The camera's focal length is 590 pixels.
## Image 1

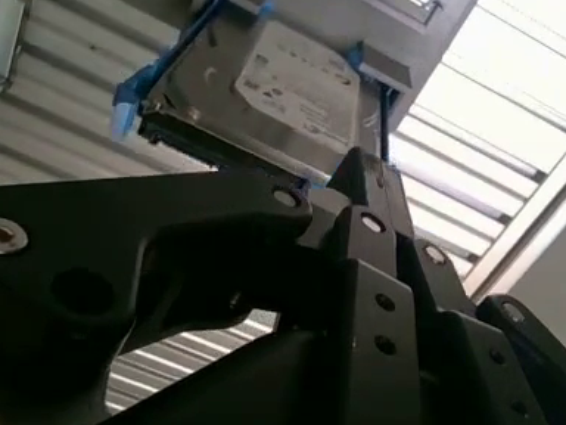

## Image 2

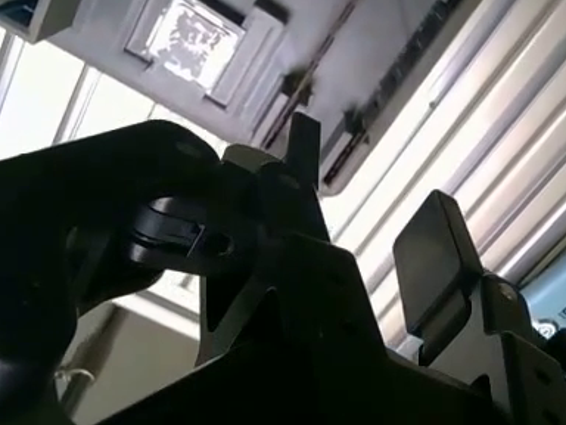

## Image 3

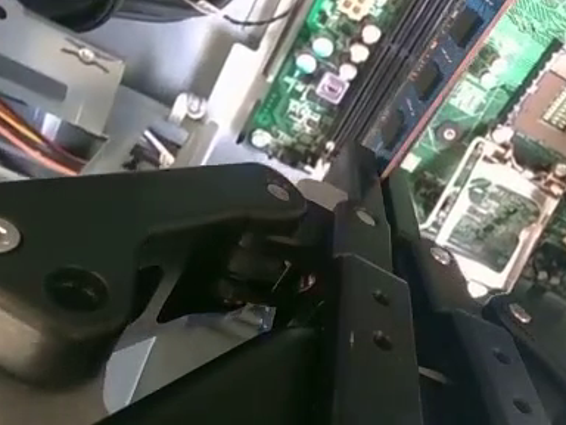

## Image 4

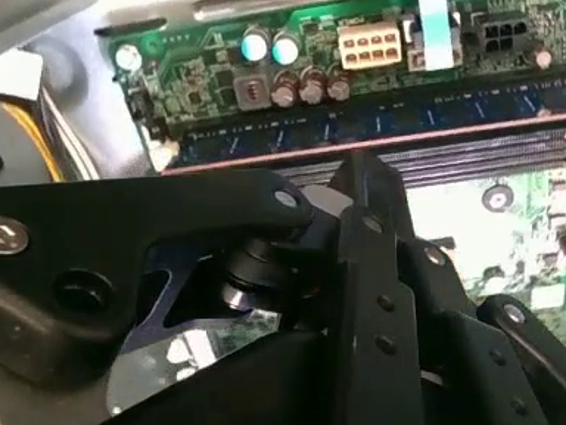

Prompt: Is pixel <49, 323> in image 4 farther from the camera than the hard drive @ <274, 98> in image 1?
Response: no

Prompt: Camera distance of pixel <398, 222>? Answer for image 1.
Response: 0.126 m

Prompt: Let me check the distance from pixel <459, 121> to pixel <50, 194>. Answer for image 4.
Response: 0.121 m

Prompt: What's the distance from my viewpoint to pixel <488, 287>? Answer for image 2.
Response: 0.116 m

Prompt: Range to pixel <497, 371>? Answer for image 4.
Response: 0.084 m

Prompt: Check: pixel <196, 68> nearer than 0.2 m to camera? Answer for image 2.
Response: no

